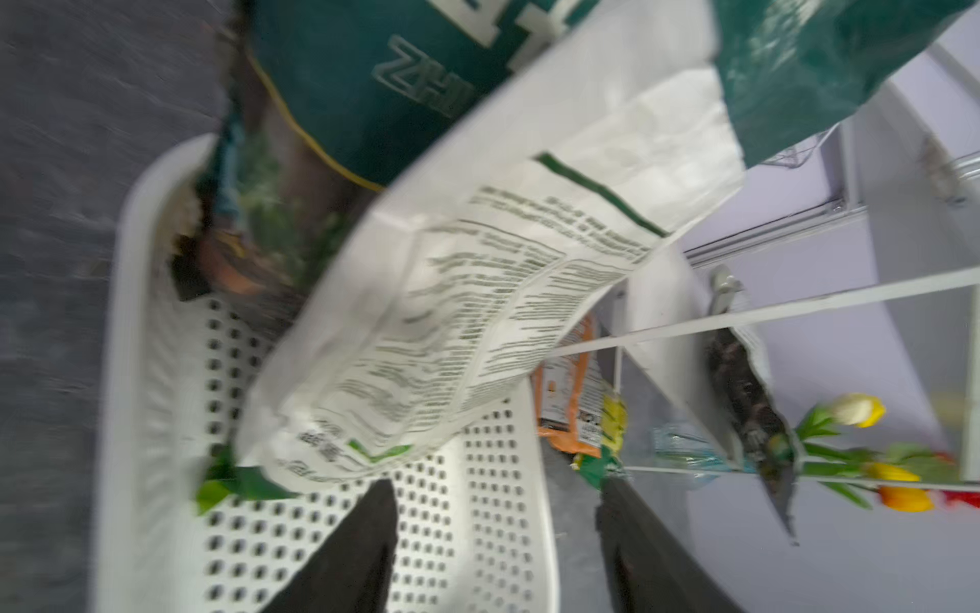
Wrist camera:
Q1. Find the left/right offset of the white basket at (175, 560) relative to the tips of the gripper. Reply in plain English.
A1. Probably 17.2 centimetres left.

Q2. In the direction the gripper is pointing, how far off is the white basket? Reply in plain English.
A2. 4.5 centimetres from the fingertips.

Q3. Vertical offset of the white basket w.r.t. gripper axis, tool frame. Reply in plain English.
A3. A correction of 11.2 centimetres down.

Q4. Is the white bag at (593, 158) positioned less than 4 centimetres from the arm's fingertips?
A4. No.

